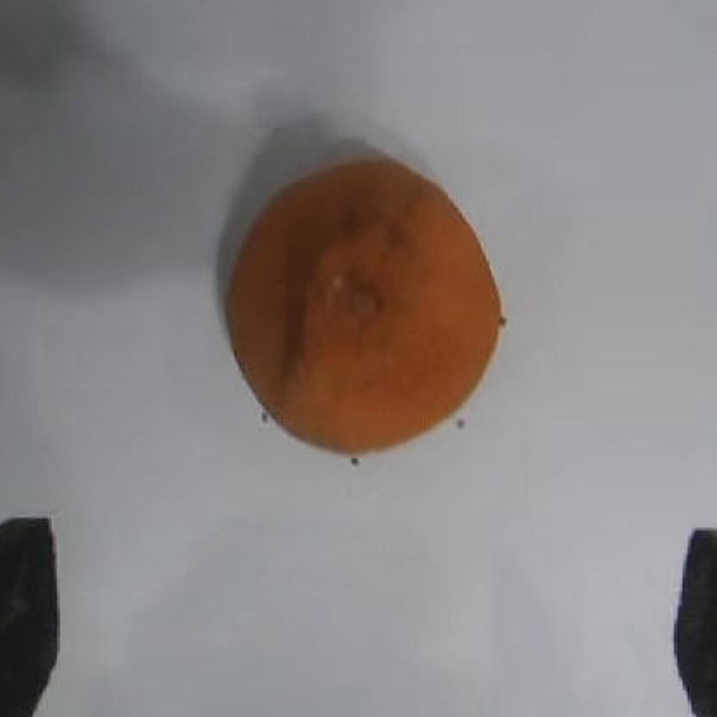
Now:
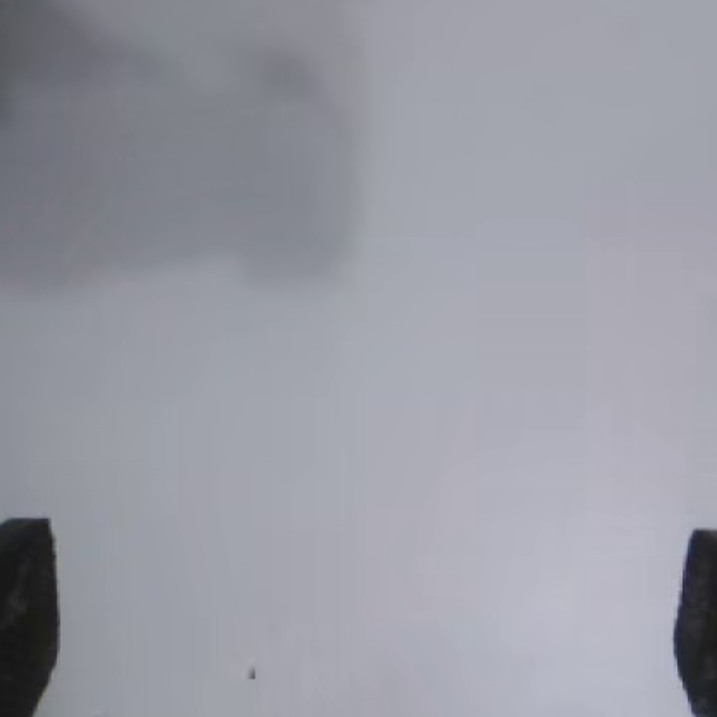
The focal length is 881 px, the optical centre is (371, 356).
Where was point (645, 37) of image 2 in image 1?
out of view
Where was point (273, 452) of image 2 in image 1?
[455, 445]
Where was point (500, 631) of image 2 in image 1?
hidden
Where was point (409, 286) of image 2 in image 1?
[621, 273]
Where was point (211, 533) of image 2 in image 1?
[380, 528]
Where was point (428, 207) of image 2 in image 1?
[651, 187]
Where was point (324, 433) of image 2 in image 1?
[513, 428]
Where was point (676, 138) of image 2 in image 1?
out of view
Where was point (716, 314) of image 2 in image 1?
out of view
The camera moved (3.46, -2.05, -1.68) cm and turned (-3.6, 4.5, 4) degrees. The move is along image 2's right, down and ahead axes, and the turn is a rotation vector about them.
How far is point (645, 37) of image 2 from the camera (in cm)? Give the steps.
In image 1: out of view, so can't triangulate
Depth by eye ≈ 24.0 cm
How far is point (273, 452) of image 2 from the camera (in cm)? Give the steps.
In image 1: (455, 445)
Lens distortion: small
Corrected for the turn = (455, 445) rotated by (3.6, -4.5, -4) degrees = (389, 385)
Parallax in x = 389 - 273 = 116 px
Pixels from centre = 389 - 371 = 18 px
Depth = (focal length · move right - pixels from centre · move ahead) / parallax = (881 · 3.46 - 18 · (-1.68)) / 116 = (3048.26 - (-30.24)) / 116 = 3078.5 / 116 = 26.5 cm
